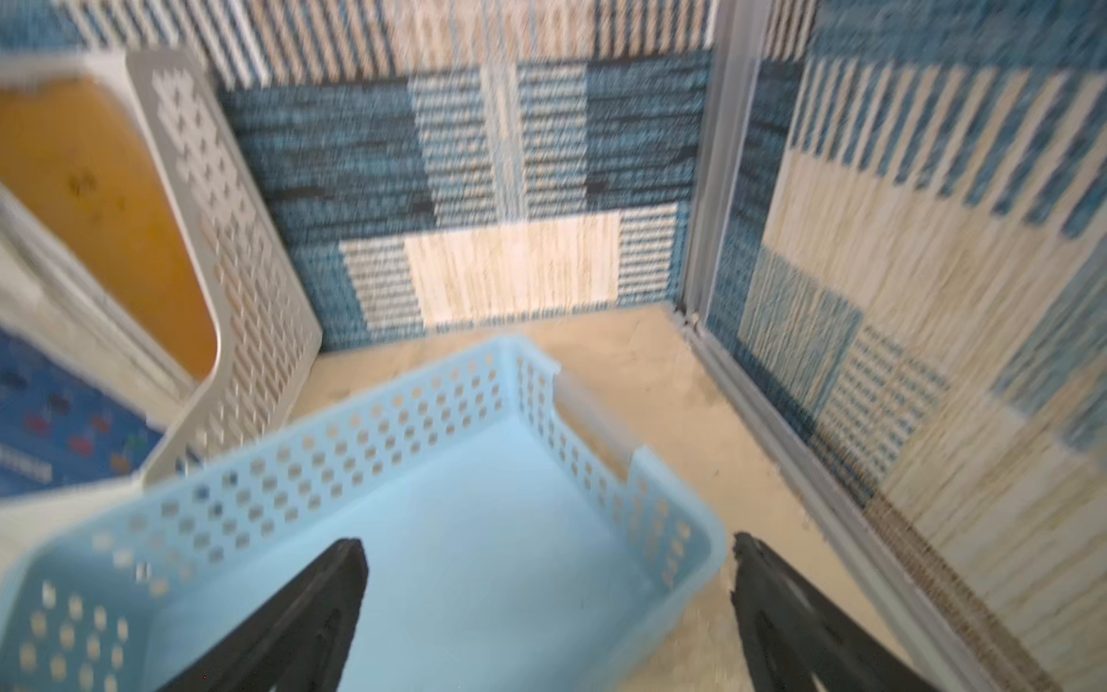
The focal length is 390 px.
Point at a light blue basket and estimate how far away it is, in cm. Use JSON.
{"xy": [539, 565], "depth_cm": 26.2}
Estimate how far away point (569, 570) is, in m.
0.26
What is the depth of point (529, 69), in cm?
38.0
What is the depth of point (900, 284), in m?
0.27
